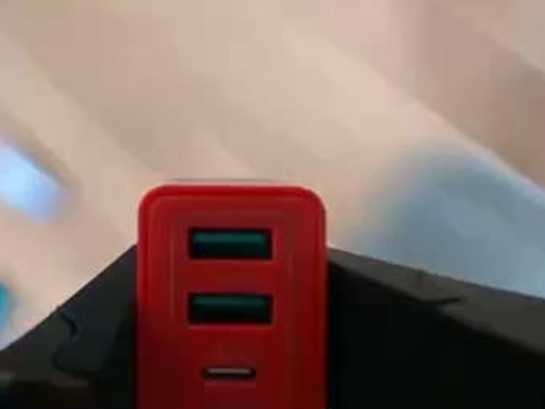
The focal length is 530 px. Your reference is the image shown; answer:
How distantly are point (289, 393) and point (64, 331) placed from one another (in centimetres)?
3.4

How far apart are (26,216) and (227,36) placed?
20.9 centimetres

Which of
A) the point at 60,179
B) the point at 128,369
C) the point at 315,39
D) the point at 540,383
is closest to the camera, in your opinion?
the point at 540,383

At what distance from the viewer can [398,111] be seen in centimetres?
32.4

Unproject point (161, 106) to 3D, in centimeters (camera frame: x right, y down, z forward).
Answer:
(-7.9, -7.0, 36.5)

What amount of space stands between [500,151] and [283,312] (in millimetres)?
264

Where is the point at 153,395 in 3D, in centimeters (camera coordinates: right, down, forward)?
(-1.8, 2.8, 7.6)

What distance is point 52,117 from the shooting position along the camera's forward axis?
39.0 centimetres

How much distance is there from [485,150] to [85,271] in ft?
0.895

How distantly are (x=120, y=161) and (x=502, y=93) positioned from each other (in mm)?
244

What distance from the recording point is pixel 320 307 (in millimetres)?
81

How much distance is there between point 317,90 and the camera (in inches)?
13.28

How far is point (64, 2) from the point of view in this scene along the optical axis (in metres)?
0.393

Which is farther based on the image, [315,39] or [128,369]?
[315,39]

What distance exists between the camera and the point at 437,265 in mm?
315

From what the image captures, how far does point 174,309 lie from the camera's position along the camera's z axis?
7.6 cm

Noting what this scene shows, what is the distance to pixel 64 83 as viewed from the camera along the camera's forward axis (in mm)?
389

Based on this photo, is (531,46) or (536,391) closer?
(536,391)

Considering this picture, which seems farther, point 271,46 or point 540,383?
point 271,46

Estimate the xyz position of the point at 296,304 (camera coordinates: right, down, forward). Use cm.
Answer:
(0.3, 1.4, 7.9)

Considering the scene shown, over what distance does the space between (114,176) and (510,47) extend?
10.23 inches

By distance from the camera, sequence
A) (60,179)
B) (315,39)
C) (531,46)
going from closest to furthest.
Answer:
(531,46), (315,39), (60,179)

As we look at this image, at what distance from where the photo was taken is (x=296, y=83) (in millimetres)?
341
